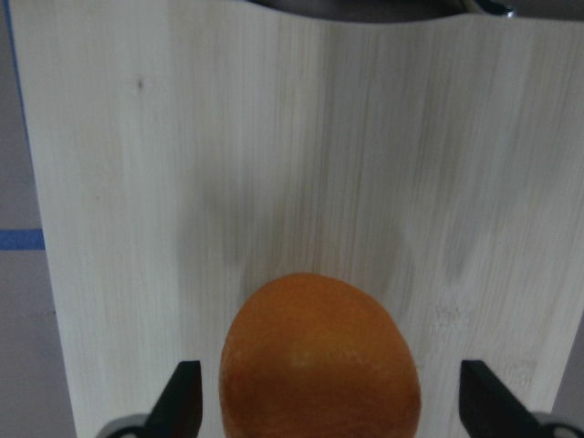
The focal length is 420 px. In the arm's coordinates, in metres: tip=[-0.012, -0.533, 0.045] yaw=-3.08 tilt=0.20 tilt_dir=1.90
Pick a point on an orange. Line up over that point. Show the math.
Orange: at (317, 364)
Going straight down, the gripper lands at: (318, 324)
Gap right in the picture ≈ -0.007 m
Gap up in the picture ≈ 0.023 m, ignoring height (the point only appears below the landing spot because of the viewpoint)
Picture right, in the arm's axes = (cos(yaw), sin(yaw)) = (cos(-3.08), sin(-3.08)) = (-0.998, -0.062)
Picture up, in the arm's axes = (-sin(yaw), cos(yaw)) = (0.062, -0.998)
Move = gap right · picture right + gap up · picture up = -0.007 · (-0.998, -0.062) + 0.023 · (0.062, -0.998) = (0.008, -0.023) m
New position = tip + move = (-0.012, -0.533) + (0.008, -0.023) = (-0.004, -0.556) m
Distance to move = √(0.008² + (-0.023)²) = 0.024 m
Lined up before the move (within 0.02 m)? 0.024 ≥ 0.02, so no
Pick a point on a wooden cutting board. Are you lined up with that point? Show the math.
Wooden cutting board: at (225, 146)
Going straight down, the gripper lands at: (318, 324)
Gap right in the picture ≈ -0.036 m
Gap up in the picture ≈ 0.081 m
Picture right, in the arm's axes = (cos(yaw), sin(yaw)) = (cos(-3.08), sin(-3.08)) = (-0.998, -0.062)
Picture up, in the arm's axes = (-sin(yaw), cos(yaw)) = (0.062, -0.998)
Move = gap right · picture right + gap up · picture up = -0.036 · (-0.998, -0.062) + 0.081 · (0.062, -0.998) = (0.041, -0.079) m
New position = tip + move = (-0.012, -0.533) + (0.041, -0.079) = (0.029, -0.612) m
Distance to move = √(0.041² + (-0.079)²) = 0.089 m
Lined up (within 0.02 m)? 0.089 ≥ 0.02, so no
